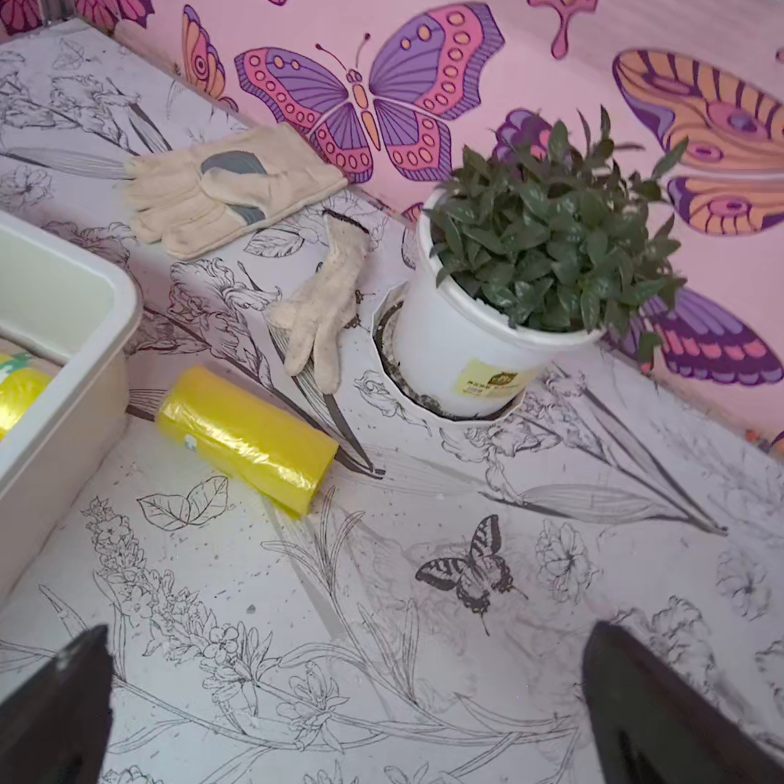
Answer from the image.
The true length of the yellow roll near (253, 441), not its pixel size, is 12.7 cm.
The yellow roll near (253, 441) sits 35.8 cm from the camera.
